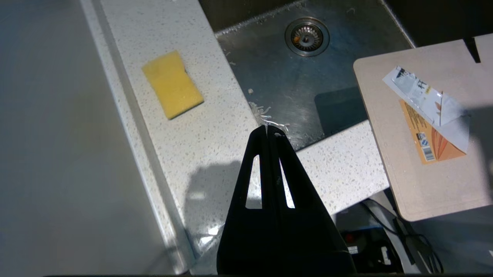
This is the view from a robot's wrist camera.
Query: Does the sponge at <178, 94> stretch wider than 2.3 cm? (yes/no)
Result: yes
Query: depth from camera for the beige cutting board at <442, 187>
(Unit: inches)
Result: 13.5 in
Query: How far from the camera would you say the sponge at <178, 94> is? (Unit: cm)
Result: 35.8 cm
